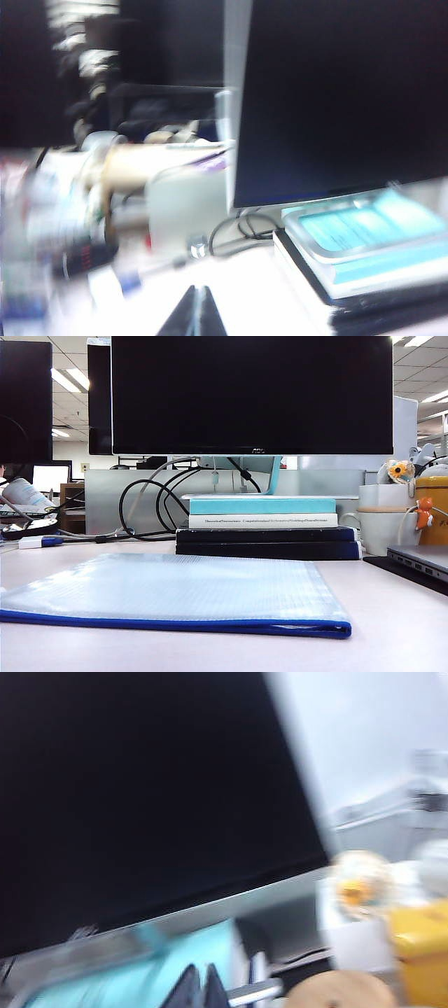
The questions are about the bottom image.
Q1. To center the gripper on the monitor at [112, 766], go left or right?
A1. left

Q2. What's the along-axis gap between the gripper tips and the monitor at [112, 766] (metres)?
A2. 0.303 m

